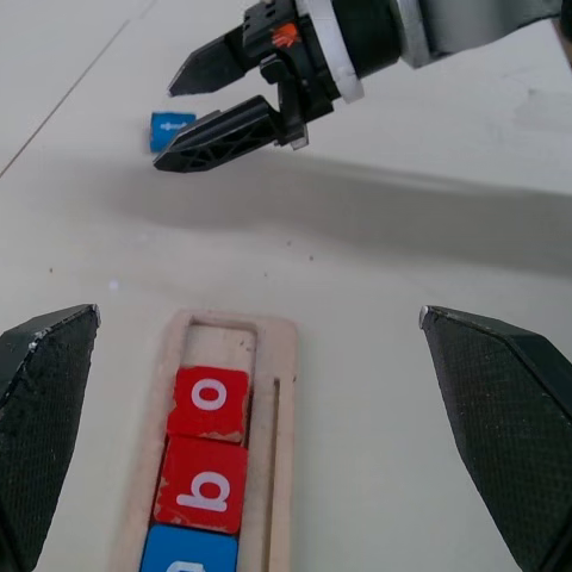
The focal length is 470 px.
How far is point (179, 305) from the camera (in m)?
0.230
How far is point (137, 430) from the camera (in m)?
0.199
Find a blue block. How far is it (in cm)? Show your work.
Position in the image: (174, 548)
Opposite edges: (145, 548), (236, 548)
Size in pixels = 236 - 145 = 91 px
Physical size: about 3.2 cm
Distance from the camera = focal length * physical size / size in pixels = 470 * 3.2 / 91 = 16.5 cm
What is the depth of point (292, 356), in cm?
21.1
